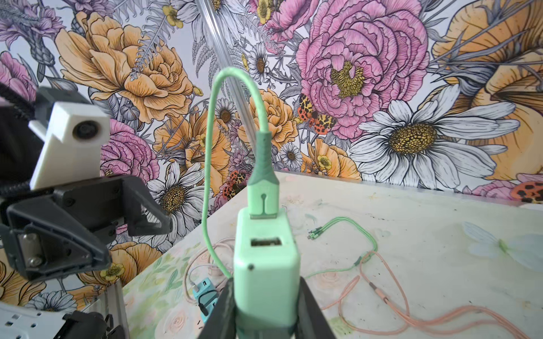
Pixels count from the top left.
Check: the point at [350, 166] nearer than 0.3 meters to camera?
Nope.

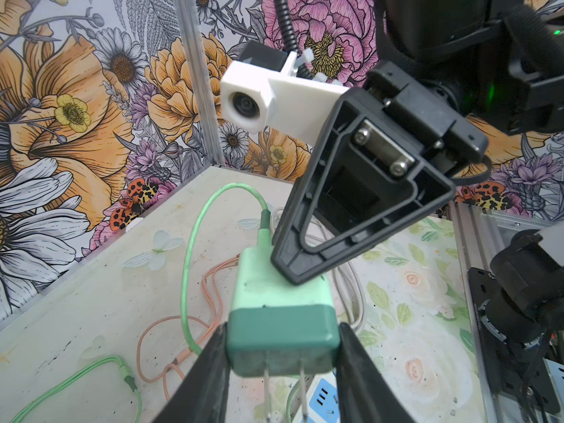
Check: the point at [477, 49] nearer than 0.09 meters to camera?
Nope.

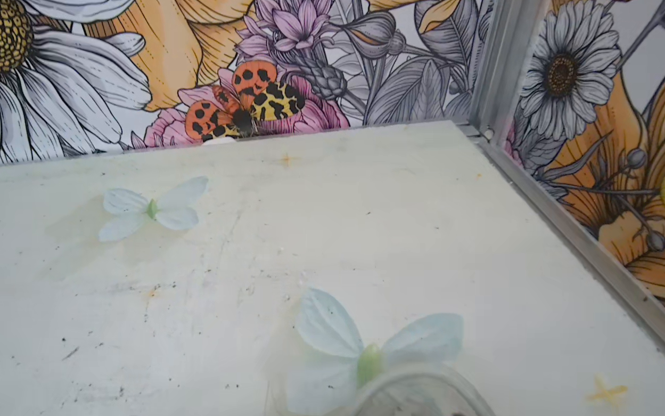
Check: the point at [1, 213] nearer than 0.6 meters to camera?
Yep.

